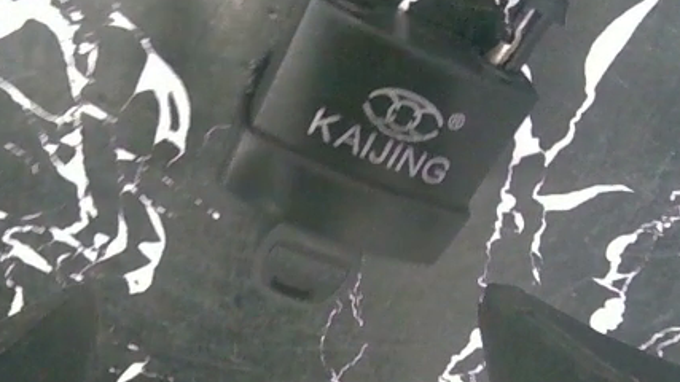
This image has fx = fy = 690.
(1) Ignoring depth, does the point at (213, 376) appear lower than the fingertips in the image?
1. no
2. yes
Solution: 2.
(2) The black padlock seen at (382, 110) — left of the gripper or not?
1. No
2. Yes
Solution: 1.
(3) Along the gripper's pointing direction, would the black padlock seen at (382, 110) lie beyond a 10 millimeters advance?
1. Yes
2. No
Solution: 1.
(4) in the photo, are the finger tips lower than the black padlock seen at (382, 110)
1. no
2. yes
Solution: 2.
